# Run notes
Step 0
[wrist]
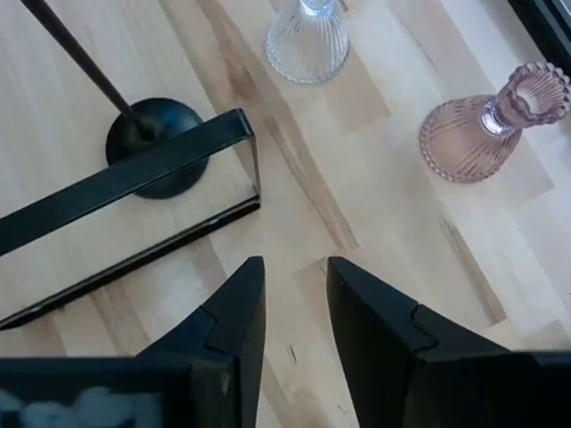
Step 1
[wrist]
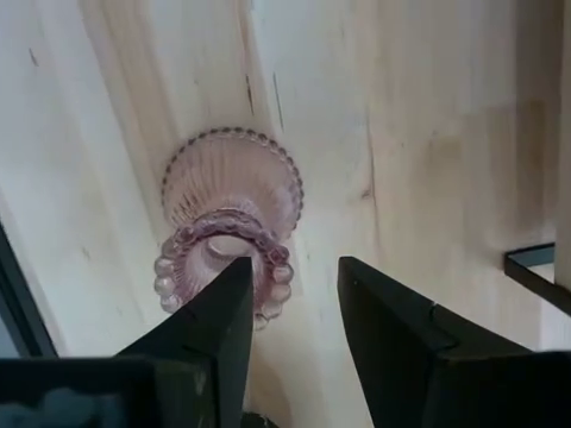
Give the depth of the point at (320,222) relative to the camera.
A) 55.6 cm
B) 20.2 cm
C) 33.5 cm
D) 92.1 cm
B) 20.2 cm
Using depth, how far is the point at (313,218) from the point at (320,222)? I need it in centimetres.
0.5 cm
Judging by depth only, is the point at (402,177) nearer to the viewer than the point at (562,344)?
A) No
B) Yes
B) Yes
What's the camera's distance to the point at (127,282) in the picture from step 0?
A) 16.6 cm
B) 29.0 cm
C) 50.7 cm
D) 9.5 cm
B) 29.0 cm
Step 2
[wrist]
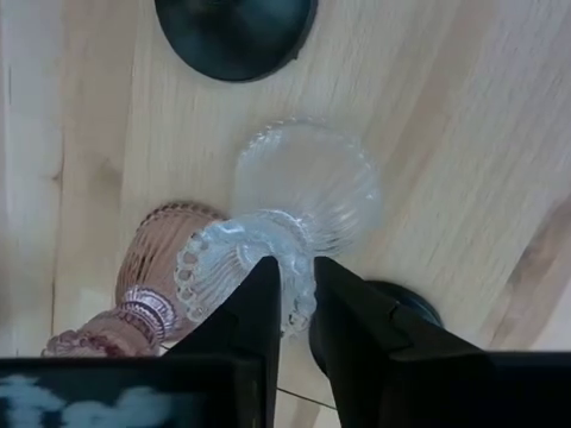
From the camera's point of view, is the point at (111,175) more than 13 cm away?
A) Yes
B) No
A) Yes
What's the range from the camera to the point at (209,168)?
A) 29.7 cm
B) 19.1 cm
B) 19.1 cm
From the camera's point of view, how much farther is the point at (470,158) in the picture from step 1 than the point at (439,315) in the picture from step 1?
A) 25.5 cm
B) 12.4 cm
B) 12.4 cm
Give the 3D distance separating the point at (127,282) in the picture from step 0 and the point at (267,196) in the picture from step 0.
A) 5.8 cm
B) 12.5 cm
B) 12.5 cm
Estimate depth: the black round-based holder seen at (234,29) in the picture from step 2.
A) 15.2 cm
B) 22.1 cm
A) 15.2 cm
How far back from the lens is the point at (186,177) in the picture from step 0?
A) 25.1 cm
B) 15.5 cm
A) 25.1 cm
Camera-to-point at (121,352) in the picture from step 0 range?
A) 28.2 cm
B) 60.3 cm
A) 28.2 cm
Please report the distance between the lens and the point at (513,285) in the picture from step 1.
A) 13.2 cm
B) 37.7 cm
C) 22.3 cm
C) 22.3 cm
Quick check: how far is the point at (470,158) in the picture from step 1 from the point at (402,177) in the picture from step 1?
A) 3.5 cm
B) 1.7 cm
A) 3.5 cm
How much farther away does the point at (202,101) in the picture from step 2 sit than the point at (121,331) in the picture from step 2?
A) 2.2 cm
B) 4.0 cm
B) 4.0 cm
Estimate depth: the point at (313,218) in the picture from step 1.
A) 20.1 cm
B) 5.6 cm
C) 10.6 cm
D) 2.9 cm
A) 20.1 cm
